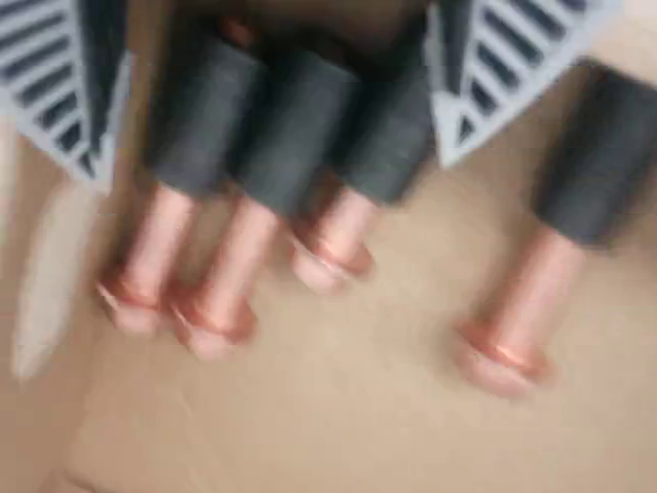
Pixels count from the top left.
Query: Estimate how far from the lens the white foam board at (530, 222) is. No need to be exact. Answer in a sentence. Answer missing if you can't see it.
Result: missing
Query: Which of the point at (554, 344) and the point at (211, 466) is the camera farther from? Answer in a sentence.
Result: Out of the point at (554, 344) and the point at (211, 466), the one further from the camera is the point at (211, 466).
